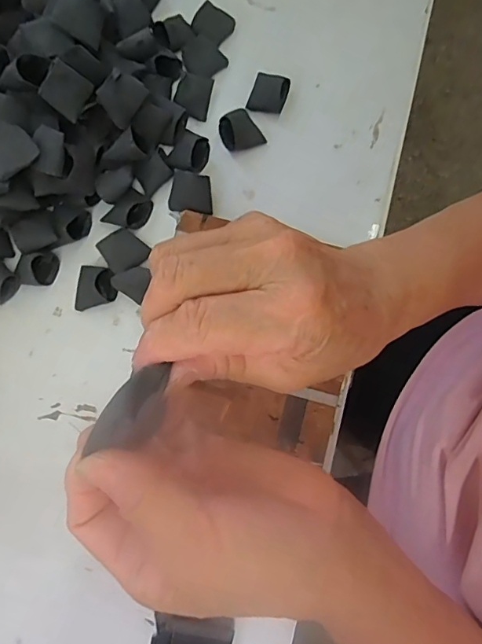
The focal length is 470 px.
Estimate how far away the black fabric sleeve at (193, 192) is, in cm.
43.7
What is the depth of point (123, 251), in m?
0.42
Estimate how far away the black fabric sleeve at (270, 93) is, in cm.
46.1
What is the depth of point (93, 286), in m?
0.41
